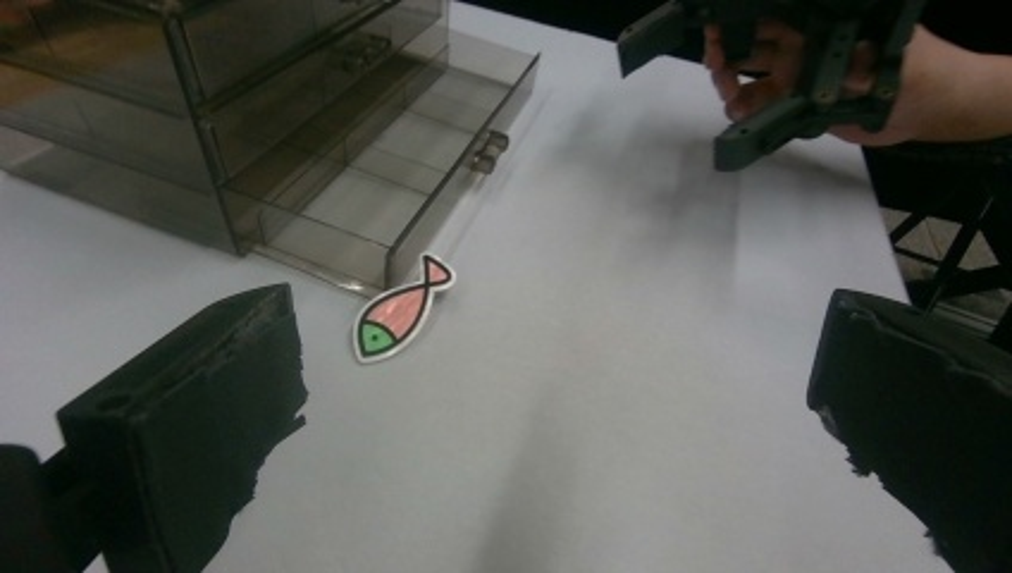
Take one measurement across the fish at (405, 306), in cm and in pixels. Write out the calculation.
True size ≈ 5.6 cm
Opposite edges: (356, 356), (447, 265)
Size in pixels = sqrt((447 - 356)^2 + (356 - 265)^2) = 129 px
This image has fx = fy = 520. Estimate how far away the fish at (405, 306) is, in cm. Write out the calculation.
Depth = focal length * true size / size in pixels = 520 * 5.6 / 129 = 22.6 cm
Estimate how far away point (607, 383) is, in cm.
21.6
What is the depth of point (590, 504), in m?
0.180
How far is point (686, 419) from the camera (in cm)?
21.0
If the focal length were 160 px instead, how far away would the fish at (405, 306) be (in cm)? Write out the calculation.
Depth = focal length * true size / size in pixels = 160 * 5.6 / 129 = 6.9 cm
